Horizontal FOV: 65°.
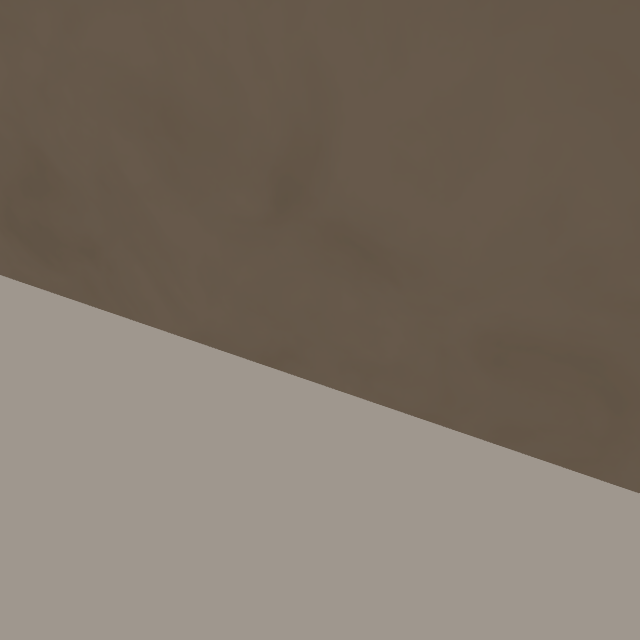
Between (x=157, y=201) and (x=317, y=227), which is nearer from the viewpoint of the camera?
(x=317, y=227)

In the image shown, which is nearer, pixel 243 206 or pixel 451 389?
pixel 243 206

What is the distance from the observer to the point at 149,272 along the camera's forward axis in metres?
1.461

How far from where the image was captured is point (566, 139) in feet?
2.694

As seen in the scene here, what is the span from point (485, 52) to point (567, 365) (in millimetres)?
655

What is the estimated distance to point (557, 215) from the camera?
89.8cm

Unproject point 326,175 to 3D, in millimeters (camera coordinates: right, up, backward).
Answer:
(14, 302, -1039)

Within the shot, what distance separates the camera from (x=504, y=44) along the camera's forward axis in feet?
2.552

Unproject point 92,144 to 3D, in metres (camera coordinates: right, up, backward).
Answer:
(-0.573, 0.442, -1.253)

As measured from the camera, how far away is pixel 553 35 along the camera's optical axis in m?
0.746

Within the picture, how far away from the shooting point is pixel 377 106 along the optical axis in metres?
0.913

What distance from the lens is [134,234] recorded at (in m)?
1.389

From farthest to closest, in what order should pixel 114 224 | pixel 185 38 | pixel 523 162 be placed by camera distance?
pixel 114 224 > pixel 185 38 > pixel 523 162

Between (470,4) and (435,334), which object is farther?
(435,334)

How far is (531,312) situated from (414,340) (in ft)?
0.918

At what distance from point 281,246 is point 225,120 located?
1.001 ft

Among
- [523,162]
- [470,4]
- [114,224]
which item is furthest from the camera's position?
[114,224]

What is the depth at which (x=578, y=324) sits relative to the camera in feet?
3.307

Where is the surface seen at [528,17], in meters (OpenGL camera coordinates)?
(0.313, 0.454, -0.746)

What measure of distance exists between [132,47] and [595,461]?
1.410 m

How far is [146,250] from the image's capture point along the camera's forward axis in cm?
140.8

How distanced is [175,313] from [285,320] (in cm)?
39.4

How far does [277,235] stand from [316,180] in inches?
7.35
